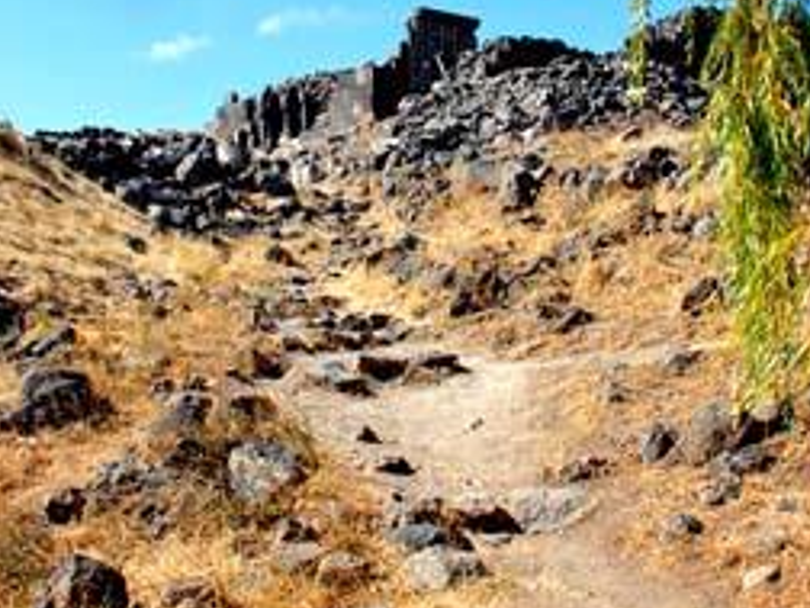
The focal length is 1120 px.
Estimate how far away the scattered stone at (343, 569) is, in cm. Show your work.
Edge pixels: (314, 573), (373, 573)
True size: about 36.7 cm
Size in pixels = 373 - 314 = 59 px
Depth = focal length * true size / size in pixels = 1120 * 36.7 / 59 = 696.7 cm
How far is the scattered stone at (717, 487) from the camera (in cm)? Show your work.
Edge pixels: (697, 497), (741, 480)
True size: about 33.3 cm
Size in pixels = sqrt((741 - 697)^2 + (497 - 480)^2) = 47 px
Depth = focal length * true size / size in pixels = 1120 * 33.3 / 47 = 793.5 cm
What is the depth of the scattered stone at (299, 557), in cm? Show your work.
Edge pixels: (275, 555), (325, 553)
True size: about 32.0 cm
Size in pixels = sqrt((325 - 275)^2 + (555 - 553)^2) = 50 px
Depth = focal length * true size / size in pixels = 1120 * 32.0 / 50 = 716.8 cm
